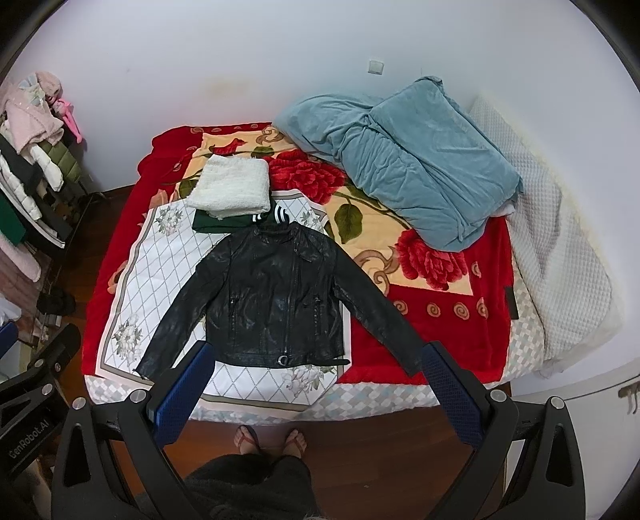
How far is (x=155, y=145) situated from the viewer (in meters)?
1.203

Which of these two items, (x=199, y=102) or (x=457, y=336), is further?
(x=199, y=102)

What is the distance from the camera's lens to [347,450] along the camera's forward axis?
0.962 metres

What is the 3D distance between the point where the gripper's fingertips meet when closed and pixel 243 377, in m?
0.654

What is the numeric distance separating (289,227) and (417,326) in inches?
24.26

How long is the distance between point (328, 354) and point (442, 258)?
66.3 centimetres

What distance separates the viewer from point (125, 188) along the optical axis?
1.535 meters

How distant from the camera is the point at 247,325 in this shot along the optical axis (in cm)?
75.5

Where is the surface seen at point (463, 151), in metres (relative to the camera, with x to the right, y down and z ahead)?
(0.664, -0.549, 0.919)

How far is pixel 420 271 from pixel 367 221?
1.028 feet

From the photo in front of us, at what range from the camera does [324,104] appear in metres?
1.023

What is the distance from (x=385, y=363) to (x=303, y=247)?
1.675 ft

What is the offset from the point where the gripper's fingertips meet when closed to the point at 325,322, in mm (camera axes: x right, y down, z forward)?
(11, 142, 660)

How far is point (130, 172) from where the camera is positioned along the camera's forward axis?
4.690 ft

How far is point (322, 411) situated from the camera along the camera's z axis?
68.4 cm

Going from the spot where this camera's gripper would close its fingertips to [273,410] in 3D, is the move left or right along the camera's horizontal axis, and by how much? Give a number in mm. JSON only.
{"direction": "left", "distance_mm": 147}

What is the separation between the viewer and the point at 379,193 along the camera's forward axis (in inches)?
41.20

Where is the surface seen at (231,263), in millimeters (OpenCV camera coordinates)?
(-331, -16, 856)

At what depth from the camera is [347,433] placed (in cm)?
100.3

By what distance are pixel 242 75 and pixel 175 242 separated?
3.413 ft

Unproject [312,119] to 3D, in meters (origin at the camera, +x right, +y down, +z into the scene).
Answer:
(-0.048, -0.725, 1.040)

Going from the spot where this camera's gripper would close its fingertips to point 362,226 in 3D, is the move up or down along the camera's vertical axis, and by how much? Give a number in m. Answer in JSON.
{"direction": "up", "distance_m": 0.214}

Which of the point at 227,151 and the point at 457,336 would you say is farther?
the point at 227,151

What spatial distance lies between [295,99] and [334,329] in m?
1.359

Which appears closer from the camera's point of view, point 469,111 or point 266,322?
point 266,322
